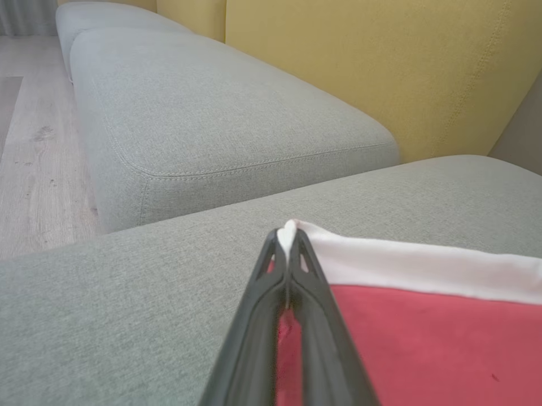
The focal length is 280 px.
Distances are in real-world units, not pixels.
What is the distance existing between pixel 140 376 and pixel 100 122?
467mm

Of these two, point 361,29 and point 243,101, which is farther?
point 361,29

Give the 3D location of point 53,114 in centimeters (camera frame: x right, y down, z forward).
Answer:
(-93.3, -38.3, 121.8)

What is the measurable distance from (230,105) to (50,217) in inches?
23.15

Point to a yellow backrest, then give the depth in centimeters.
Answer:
(387, 67), 62.9 centimeters

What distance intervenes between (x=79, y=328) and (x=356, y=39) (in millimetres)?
787

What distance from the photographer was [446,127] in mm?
569

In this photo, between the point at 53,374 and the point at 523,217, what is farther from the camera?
the point at 523,217

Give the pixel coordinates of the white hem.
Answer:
(432,270)

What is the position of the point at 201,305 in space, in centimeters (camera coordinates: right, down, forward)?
(-4.0, 5.9, 15.7)

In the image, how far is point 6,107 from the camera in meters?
1.219

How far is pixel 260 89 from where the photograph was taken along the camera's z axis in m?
0.599

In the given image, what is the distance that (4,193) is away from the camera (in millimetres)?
774

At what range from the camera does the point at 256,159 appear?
1.347 feet

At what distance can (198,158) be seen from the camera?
1.240 ft

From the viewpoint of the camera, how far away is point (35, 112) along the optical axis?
3.972ft

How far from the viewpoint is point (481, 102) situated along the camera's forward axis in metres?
0.536

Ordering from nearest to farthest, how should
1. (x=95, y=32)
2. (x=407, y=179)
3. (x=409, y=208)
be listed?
(x=409, y=208) < (x=407, y=179) < (x=95, y=32)

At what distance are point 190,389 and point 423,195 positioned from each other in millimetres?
295
